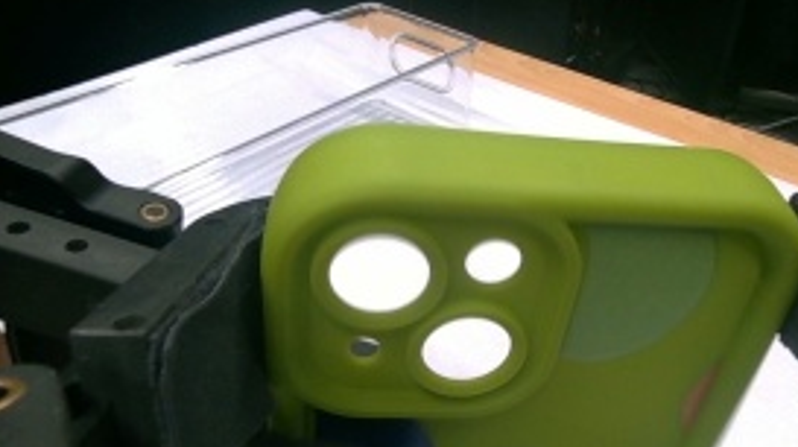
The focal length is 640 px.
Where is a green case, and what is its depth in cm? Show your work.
Location: (530, 290)
Opposite edges: (267, 319), (759, 358)
Apparent size = sqrt((759 - 267)^2 + (358 - 319)^2) = 494 px
Physical size ≈ 6.6 cm
Depth = focal length * physical size / apparent size = 640 * 6.6 / 494 = 8.6 cm
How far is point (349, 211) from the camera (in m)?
0.072
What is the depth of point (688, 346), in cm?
8.7
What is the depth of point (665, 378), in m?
0.089
